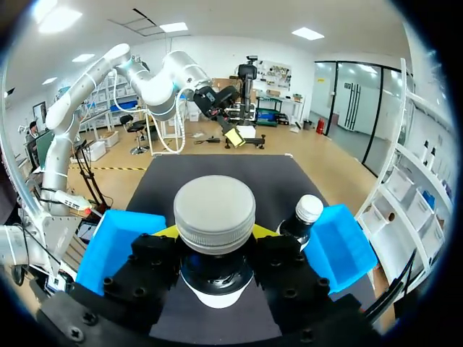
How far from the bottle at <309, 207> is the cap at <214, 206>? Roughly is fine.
17 centimeters

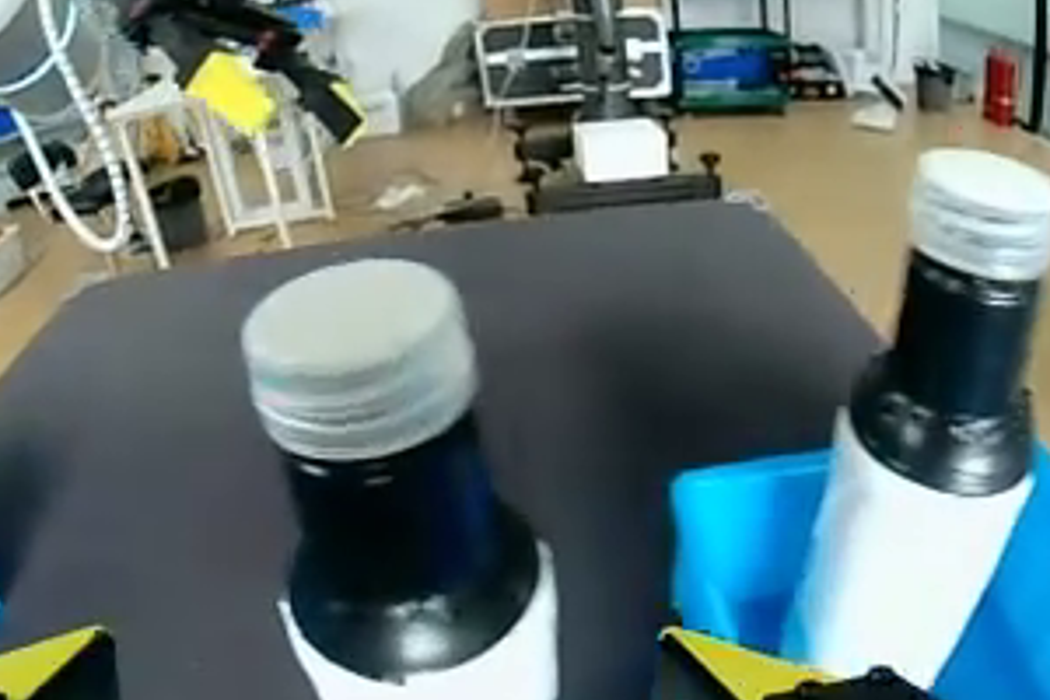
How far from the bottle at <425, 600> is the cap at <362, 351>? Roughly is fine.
6 centimeters

